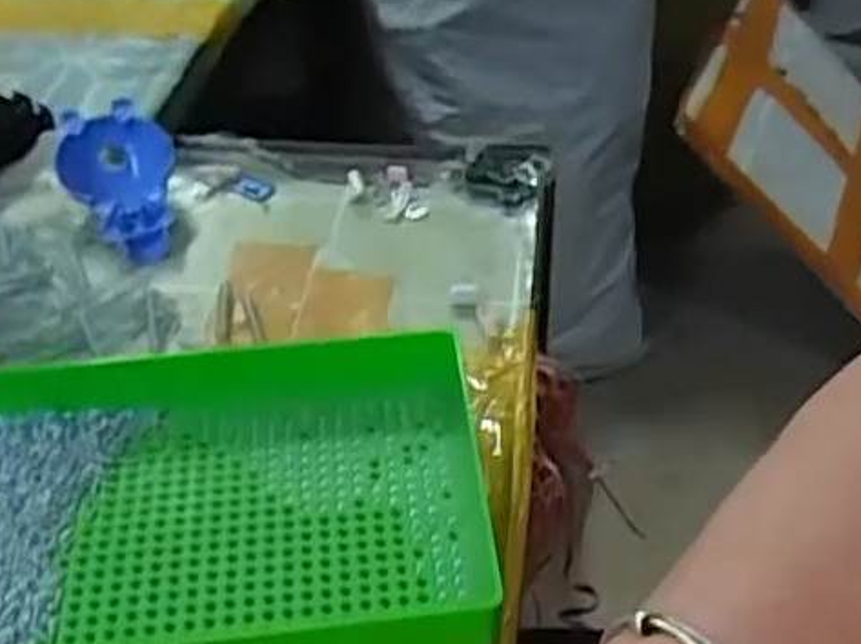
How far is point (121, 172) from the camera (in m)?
0.524
